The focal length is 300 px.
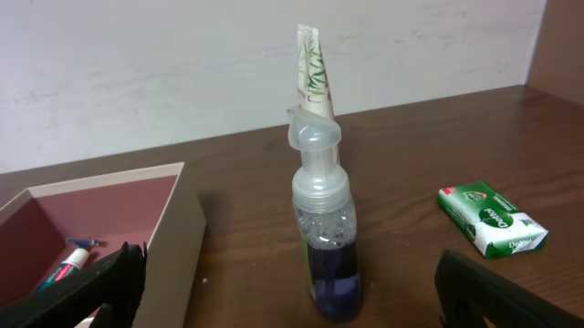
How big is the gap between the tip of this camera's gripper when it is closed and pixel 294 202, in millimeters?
118

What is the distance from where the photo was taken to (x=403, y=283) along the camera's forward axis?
10.70 inches

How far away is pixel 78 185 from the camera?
1.100 ft

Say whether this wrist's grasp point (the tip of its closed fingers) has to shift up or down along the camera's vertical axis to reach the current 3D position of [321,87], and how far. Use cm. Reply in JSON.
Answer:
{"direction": "up", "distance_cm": 11.0}

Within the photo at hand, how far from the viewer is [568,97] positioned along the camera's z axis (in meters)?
0.537

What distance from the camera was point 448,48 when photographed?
22.20 inches

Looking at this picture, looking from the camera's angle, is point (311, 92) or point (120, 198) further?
point (120, 198)

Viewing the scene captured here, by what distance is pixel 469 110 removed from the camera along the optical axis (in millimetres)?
562

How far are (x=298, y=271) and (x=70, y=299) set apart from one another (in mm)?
256

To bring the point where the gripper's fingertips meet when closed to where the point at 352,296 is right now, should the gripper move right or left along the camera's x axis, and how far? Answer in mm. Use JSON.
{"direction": "right", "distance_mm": 51}

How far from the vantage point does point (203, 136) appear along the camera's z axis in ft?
1.961

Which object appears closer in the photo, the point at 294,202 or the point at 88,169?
the point at 294,202

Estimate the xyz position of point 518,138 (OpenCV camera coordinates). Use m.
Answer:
(0.358, -0.039, 0.457)

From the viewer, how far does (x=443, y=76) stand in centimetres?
59.3

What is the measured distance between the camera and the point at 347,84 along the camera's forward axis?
578 millimetres

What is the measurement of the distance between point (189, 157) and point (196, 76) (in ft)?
0.489

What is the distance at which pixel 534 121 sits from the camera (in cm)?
49.4

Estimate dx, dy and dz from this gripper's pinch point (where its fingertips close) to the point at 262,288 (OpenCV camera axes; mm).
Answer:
(-26, 88, 194)

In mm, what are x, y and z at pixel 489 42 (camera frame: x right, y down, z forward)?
(387, -233, 567)

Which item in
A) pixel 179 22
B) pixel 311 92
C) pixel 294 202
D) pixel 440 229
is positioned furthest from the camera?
pixel 179 22

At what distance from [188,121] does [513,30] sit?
64.8 cm

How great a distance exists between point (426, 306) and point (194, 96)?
489mm

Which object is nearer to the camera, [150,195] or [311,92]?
[311,92]

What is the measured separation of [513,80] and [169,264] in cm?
72.4

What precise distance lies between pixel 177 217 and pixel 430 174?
0.329 m

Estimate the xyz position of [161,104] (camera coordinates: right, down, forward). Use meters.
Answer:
(-0.240, -0.110, 0.556)

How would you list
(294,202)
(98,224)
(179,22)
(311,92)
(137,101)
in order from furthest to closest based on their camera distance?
(137,101) > (179,22) > (98,224) > (311,92) > (294,202)
